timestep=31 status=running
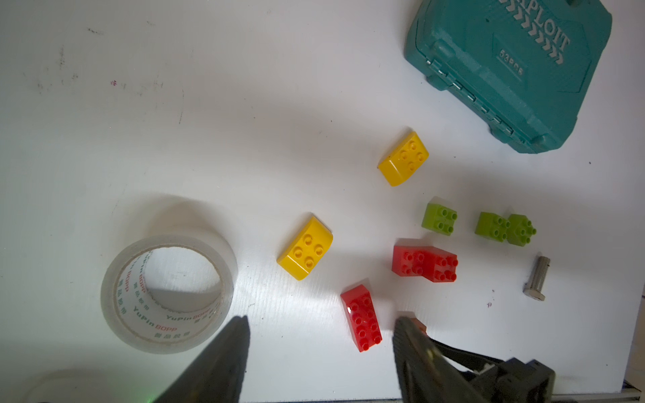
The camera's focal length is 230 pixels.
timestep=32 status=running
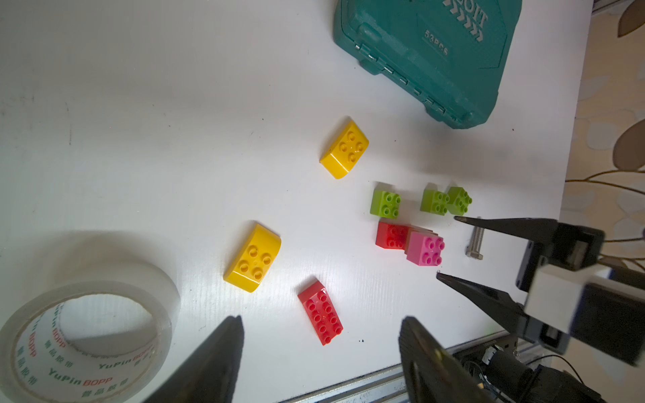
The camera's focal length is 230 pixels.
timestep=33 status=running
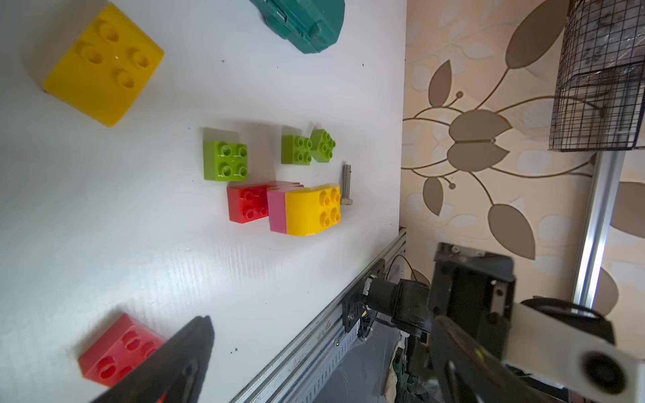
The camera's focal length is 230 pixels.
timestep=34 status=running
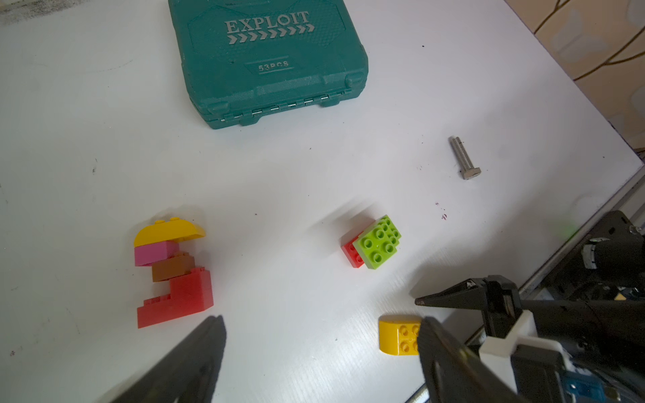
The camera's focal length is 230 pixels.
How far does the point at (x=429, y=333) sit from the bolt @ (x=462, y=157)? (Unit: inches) roughly 13in
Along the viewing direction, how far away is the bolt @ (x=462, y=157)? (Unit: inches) roughly 14in
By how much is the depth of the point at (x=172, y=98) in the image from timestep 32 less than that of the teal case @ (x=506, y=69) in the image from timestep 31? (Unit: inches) 2in
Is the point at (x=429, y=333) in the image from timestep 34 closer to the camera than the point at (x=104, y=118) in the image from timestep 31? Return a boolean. true
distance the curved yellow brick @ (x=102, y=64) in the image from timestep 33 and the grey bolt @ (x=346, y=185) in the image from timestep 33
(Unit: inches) roughly 12in
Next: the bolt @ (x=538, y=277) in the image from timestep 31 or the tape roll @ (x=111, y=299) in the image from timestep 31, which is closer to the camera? the tape roll
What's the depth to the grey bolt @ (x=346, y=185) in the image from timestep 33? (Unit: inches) roughly 15in
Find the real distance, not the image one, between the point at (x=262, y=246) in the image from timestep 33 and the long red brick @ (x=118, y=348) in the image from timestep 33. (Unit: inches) roughly 5in
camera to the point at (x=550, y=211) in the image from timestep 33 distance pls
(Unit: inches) roughly 21in
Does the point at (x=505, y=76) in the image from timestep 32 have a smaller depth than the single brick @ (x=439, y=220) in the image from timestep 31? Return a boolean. false
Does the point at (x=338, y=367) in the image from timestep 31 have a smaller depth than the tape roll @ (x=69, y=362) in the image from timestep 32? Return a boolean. false
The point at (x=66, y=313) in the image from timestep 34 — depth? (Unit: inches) roughly 10in
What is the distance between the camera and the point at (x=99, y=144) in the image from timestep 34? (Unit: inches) roughly 11in
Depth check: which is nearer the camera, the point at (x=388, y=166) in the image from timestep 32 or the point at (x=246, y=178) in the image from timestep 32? the point at (x=246, y=178) in the image from timestep 32
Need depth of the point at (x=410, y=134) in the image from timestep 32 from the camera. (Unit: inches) roughly 13in
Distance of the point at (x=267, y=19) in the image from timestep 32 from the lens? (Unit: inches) roughly 9in
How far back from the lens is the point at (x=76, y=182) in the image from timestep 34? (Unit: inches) roughly 11in
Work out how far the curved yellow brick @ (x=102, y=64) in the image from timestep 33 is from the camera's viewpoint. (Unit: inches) roughly 5in
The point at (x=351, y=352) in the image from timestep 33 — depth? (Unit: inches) roughly 19in
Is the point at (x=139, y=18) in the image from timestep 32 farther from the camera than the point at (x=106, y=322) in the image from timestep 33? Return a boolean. true
